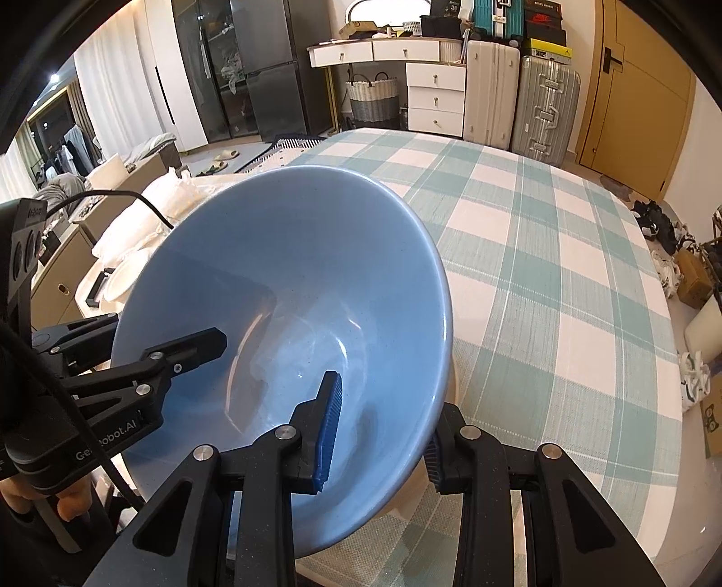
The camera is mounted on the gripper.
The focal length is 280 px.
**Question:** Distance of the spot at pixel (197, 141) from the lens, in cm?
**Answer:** 200.1 cm.

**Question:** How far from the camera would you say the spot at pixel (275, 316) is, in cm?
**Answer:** 16.1 cm.

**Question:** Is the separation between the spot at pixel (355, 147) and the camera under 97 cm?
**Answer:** Yes.

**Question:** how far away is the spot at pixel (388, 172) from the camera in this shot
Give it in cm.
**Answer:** 38.2 cm.

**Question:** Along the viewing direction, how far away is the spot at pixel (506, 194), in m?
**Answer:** 0.335 m.

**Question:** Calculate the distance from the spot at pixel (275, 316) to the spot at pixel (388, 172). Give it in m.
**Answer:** 0.318 m.

